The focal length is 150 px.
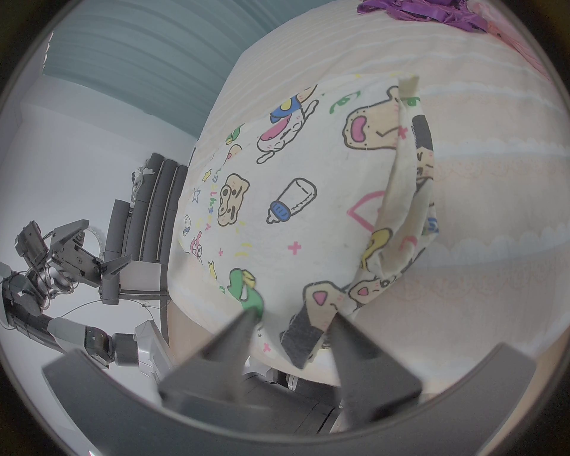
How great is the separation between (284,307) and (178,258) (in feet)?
1.021

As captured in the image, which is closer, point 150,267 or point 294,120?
point 294,120

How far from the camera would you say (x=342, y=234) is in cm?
6.7

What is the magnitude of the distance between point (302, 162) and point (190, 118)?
7.129 ft

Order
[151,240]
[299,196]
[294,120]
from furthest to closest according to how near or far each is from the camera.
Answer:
1. [151,240]
2. [294,120]
3. [299,196]

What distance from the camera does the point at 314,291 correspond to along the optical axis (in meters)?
0.070

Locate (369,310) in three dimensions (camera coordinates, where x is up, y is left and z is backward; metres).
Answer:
(-0.053, -0.055, -0.086)

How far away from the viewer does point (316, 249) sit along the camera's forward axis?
0.073 m

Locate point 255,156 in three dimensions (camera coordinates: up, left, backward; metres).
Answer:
(0.072, 0.029, -0.145)

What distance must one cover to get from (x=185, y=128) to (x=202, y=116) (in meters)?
0.311

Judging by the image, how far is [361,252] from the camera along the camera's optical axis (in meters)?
0.062

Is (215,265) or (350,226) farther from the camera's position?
(215,265)

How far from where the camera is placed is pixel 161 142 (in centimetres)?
134.5

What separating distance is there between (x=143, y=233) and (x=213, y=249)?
5.496 feet

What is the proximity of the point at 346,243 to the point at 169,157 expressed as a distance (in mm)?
2131

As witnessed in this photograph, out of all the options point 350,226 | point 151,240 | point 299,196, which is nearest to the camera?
point 350,226

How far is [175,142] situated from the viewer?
1488mm

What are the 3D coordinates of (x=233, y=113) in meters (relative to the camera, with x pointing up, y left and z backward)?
(0.276, 0.123, -0.307)

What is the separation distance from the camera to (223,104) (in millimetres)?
395

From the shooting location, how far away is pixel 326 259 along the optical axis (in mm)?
69

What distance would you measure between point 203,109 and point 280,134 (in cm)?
201.7

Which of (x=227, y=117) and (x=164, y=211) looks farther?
(x=164, y=211)

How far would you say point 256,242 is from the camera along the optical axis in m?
0.112
